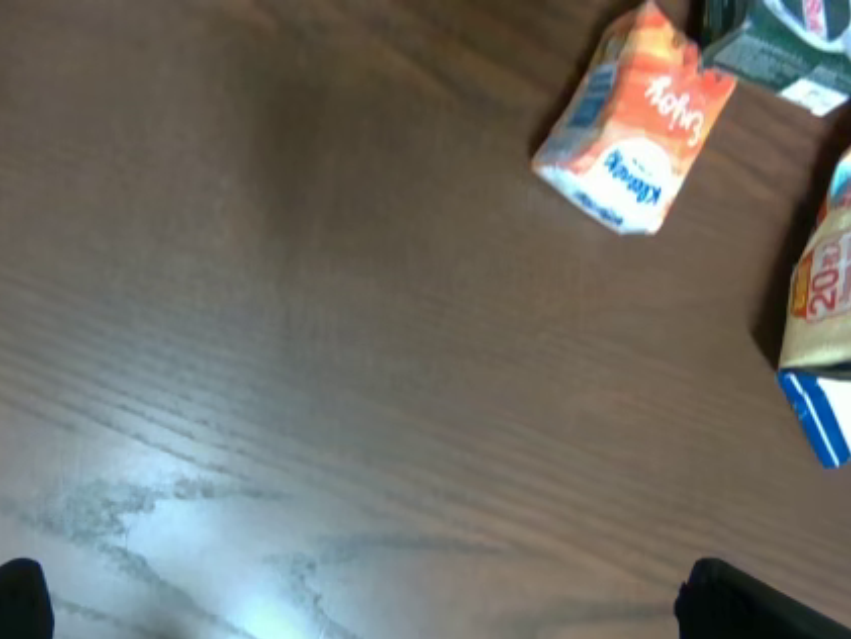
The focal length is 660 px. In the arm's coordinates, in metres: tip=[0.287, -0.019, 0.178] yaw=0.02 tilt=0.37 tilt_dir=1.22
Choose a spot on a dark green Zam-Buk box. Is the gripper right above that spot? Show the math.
Dark green Zam-Buk box: at (787, 43)
Where the gripper would land: (294, 393)
Gap right in the picture ≈ 0.177 m
Gap up in the picture ≈ 0.137 m
Picture right, in the arm's axes = (cos(yaw), sin(yaw)) = (cos(0.02), sin(0.02)) = (1.000, 0.020)
Picture up, in the arm's axes = (-sin(yaw), cos(yaw)) = (-0.020, 1.000)
Move = gap right × picture right + gap up × picture up = 0.177 × (1.000, 0.020) + 0.137 × (-0.020, 1.000) = (0.174, 0.141) m
Target = tip + move = (0.287, -0.019) + (0.174, 0.141) = (0.461, 0.122) m
Length of the move = √(0.174² + 0.141²) = 0.224 m
Lined up (within 0.02 m)? 0.224 ≥ 0.02, so no
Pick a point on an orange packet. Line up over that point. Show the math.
Orange packet: at (617, 154)
Where the gripper would land: (294, 393)
Gap right in the picture ≈ 0.118 m
Gap up in the picture ≈ 0.097 m
Picture right, in the arm's axes = (cos(yaw), sin(yaw)) = (cos(0.02), sin(0.02)) = (1.000, 0.020)
Picture up, in the arm's axes = (-sin(yaw), cos(yaw)) = (-0.020, 1.000)
Move = gap right × picture right + gap up × picture up = 0.118 × (1.000, 0.020) + 0.097 × (-0.020, 1.000) = (0.116, 0.099) m
Target = tip + move = (0.287, -0.019) + (0.116, 0.099) = (0.403, 0.080) m
Length of the move = √(0.116² + 0.099²) = 0.153 m
Lined up before moving (within 0.02 m)? 0.153 ≥ 0.02, so no
